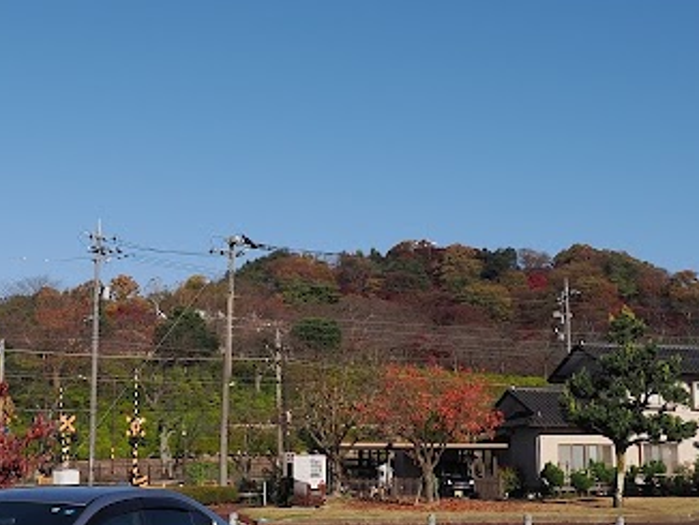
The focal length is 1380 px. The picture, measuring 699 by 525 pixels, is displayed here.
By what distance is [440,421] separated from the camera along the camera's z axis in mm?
46650

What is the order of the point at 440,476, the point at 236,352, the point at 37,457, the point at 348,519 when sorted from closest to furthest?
the point at 37,457 < the point at 348,519 < the point at 440,476 < the point at 236,352

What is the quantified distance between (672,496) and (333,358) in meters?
17.3

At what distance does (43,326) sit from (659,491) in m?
35.6

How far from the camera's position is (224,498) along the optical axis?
145ft

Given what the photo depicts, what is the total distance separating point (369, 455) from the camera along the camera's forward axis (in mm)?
59273

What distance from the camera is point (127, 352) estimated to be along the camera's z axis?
72.0 m

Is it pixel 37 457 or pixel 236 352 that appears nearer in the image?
pixel 37 457

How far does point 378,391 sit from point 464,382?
303 centimetres

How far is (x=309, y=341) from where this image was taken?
76527 millimetres

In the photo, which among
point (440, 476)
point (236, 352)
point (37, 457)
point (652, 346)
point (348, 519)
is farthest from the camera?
point (236, 352)

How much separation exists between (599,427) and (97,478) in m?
17.7

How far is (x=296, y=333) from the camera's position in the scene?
76.5 meters

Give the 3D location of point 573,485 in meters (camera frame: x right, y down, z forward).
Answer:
(8.31, 8.33, 52.40)

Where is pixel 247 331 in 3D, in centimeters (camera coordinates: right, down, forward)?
(-569, 384, 7664)

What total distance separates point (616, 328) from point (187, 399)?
81.1 ft

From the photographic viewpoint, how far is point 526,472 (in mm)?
56982

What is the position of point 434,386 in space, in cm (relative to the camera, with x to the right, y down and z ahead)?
(295, 439, 4908)

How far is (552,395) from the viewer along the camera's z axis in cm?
5744

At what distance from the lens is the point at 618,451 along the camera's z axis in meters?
46.5

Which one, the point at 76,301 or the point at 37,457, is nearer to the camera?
the point at 37,457

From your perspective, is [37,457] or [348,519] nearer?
[37,457]

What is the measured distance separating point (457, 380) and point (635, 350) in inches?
254
